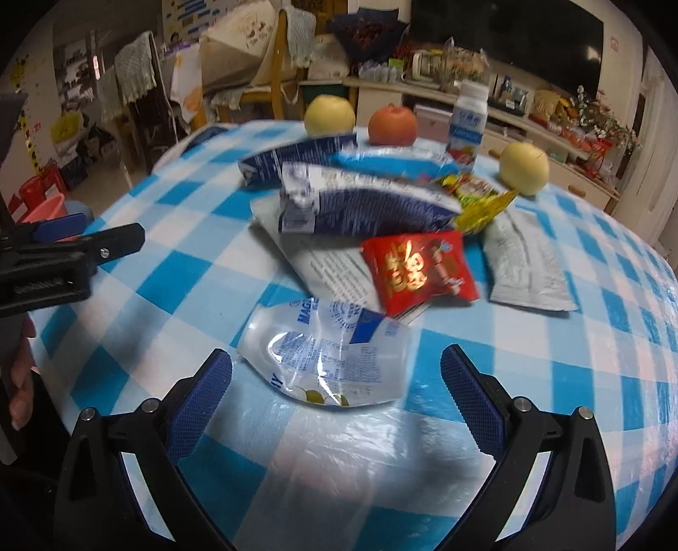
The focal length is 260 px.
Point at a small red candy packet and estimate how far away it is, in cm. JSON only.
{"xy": [413, 268], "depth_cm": 15.6}
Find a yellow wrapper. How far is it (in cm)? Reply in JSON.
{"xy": [481, 203], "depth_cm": 18.1}
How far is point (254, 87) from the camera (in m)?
1.109
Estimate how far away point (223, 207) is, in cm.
25.3
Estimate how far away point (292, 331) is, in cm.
13.7
